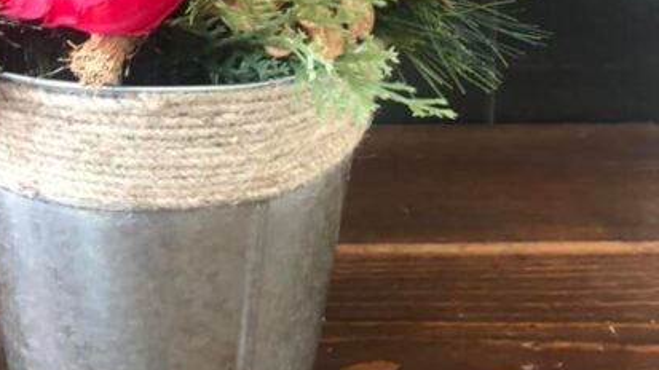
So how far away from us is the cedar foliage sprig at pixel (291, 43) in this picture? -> about 0.529 metres
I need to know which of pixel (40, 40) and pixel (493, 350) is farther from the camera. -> pixel (493, 350)
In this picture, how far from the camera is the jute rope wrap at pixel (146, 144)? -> about 0.558 metres
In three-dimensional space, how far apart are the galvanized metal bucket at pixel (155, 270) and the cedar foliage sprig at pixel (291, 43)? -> about 0.101 metres
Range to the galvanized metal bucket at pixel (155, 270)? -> about 0.579 metres
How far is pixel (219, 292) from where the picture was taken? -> about 0.586 metres
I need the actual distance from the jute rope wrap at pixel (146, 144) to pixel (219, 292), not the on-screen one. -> about 0.064 metres
